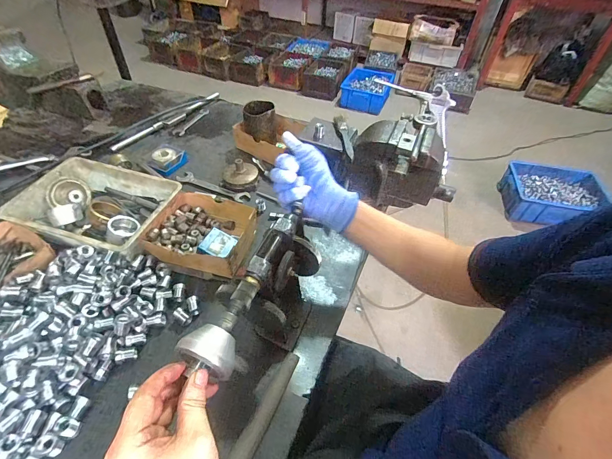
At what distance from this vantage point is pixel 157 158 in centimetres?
71.8

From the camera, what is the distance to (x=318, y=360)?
0.45 m

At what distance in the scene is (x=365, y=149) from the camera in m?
0.60

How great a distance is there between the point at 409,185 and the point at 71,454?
645 mm

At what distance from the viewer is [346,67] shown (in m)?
2.56

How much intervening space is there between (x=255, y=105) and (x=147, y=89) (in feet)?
1.62

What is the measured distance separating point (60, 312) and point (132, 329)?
0.09m

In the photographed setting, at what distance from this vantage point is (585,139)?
220.1cm

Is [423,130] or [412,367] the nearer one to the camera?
[423,130]

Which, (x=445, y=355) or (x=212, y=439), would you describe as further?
(x=445, y=355)

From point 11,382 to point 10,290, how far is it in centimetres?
15.0

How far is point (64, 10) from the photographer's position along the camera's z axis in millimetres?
1175

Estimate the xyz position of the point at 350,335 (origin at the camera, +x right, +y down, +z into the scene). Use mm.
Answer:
(157, 371, 1119)

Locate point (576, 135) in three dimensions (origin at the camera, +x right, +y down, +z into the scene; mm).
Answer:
(1886, -655, 2235)

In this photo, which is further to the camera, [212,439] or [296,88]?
[296,88]

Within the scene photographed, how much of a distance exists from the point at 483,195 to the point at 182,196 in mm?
1608

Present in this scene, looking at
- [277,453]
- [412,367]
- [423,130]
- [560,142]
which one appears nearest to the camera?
[277,453]

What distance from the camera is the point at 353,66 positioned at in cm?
257.5

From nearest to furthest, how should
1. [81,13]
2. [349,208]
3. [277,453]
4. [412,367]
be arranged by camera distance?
[277,453]
[349,208]
[412,367]
[81,13]

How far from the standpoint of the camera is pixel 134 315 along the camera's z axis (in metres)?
0.46

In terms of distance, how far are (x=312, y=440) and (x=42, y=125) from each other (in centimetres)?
92.3

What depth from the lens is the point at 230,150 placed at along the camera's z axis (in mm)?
808

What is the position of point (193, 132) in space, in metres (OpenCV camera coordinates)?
(-0.298, -0.257, 0.852)
